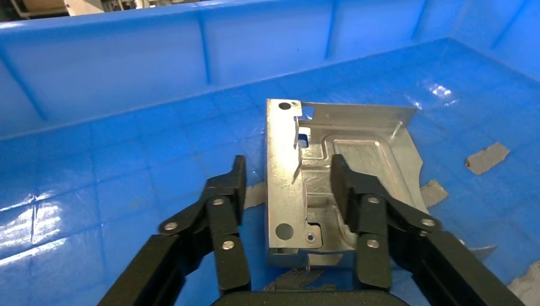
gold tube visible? No.
Give the pixel coordinates of the bin floor. column 137, row 166
Give the depth of the point at column 155, row 124 relative to the camera. 0.285 m.
